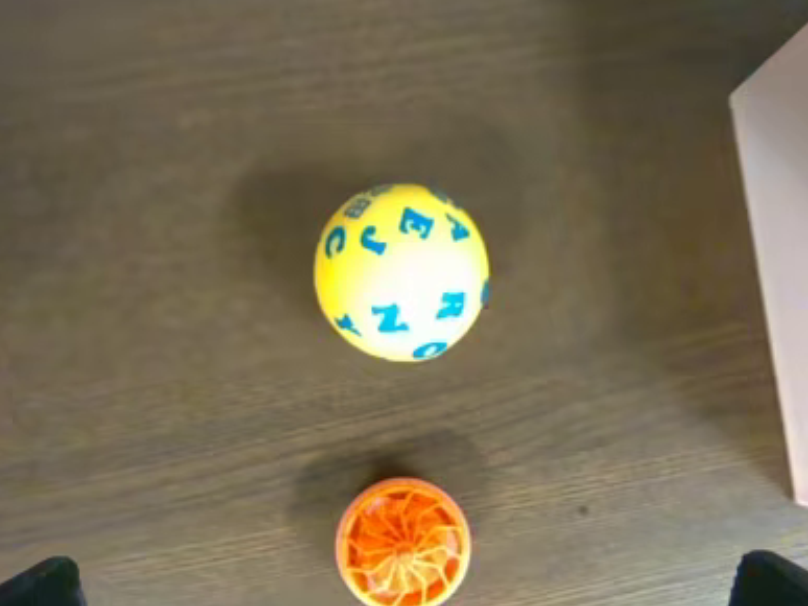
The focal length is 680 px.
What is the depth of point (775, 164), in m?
0.280
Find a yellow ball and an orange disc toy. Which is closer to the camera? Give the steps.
Yellow ball: pixel (401, 253), depth ≈ 23.1 cm
Orange disc toy: pixel (401, 542), depth ≈ 25.5 cm
Depths: 23.1 < 25.5
Closer: yellow ball
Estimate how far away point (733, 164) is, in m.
0.304
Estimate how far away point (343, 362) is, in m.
0.291
